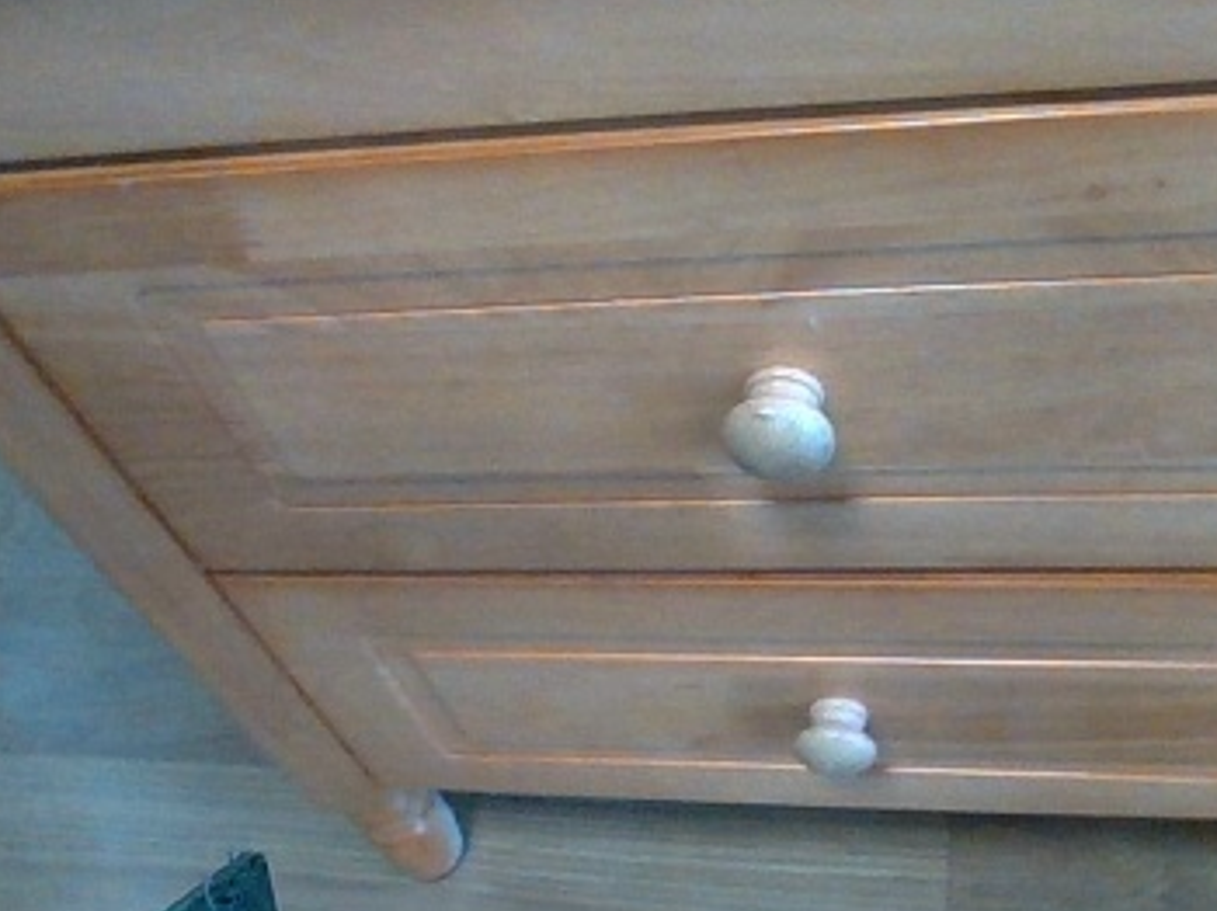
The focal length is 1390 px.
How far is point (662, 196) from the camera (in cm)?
27.6
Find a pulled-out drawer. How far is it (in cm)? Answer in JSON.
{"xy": [989, 693], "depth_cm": 42.6}
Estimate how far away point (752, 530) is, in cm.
36.6
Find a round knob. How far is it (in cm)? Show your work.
Pixel: (780, 432)
Edge pixels: (778, 366), (778, 478)
Apparent size = 478 - 366 = 112 px
Physical size: about 2.5 cm
Distance = focal length * physical size / apparent size = 1390 * 2.5 / 112 = 31.0 cm
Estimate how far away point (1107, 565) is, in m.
0.362
